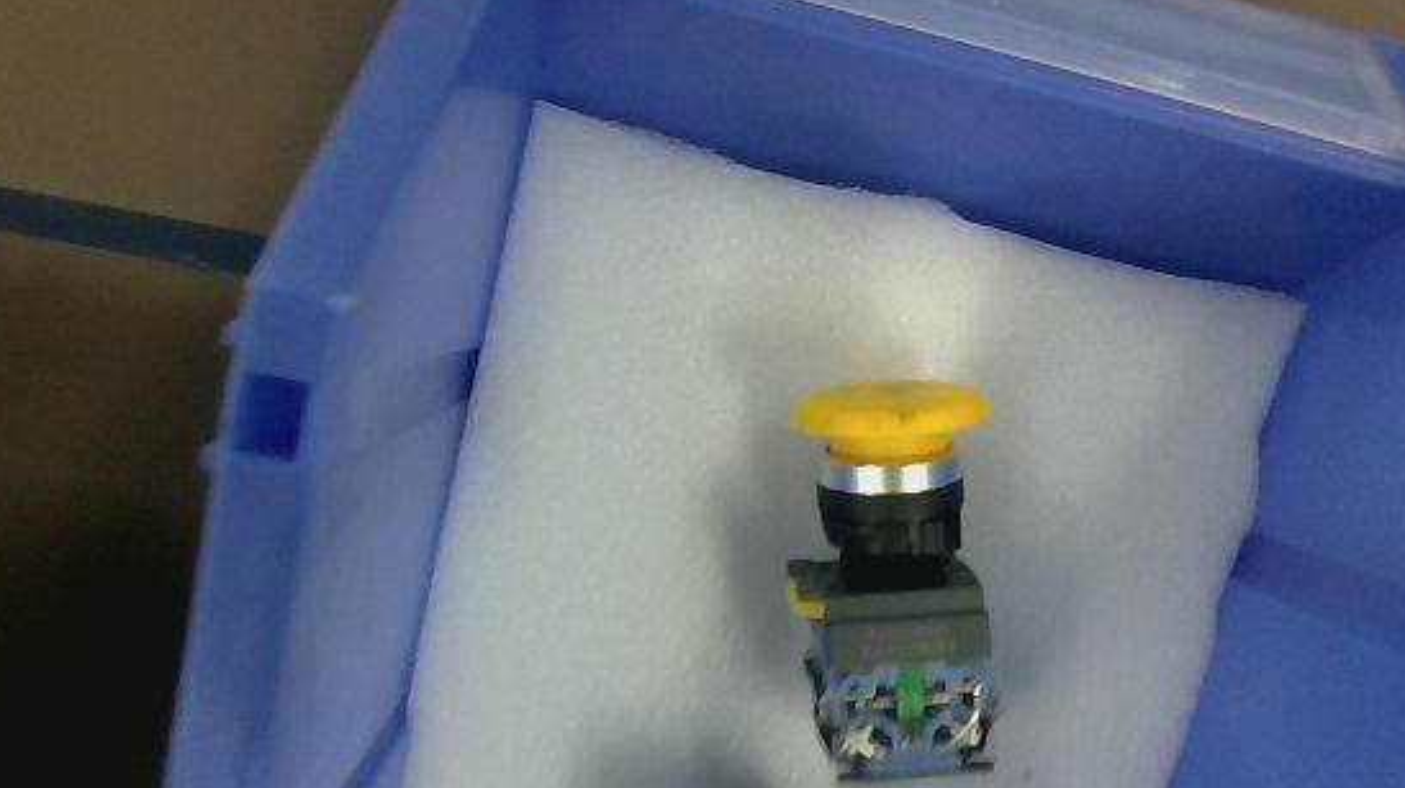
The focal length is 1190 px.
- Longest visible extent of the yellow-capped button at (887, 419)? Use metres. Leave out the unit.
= 0.036
